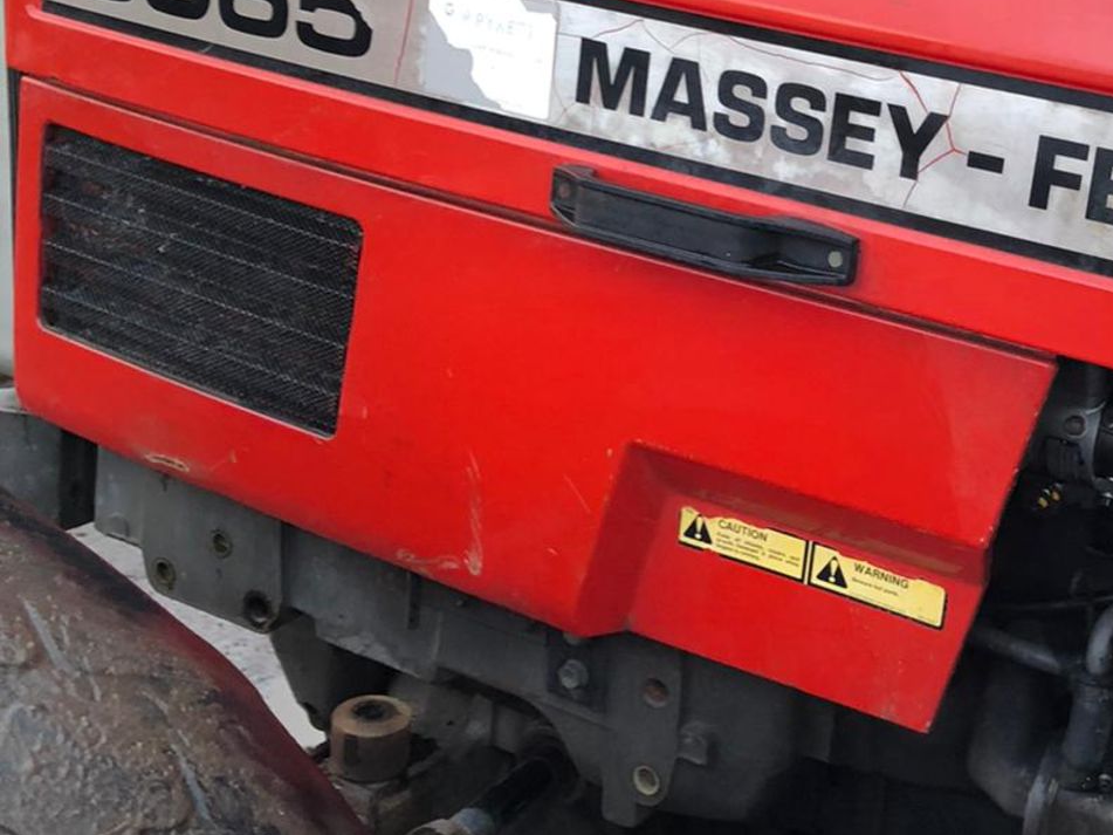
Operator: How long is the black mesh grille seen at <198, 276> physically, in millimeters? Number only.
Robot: 283
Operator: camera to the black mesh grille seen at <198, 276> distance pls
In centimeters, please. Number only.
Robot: 197.8
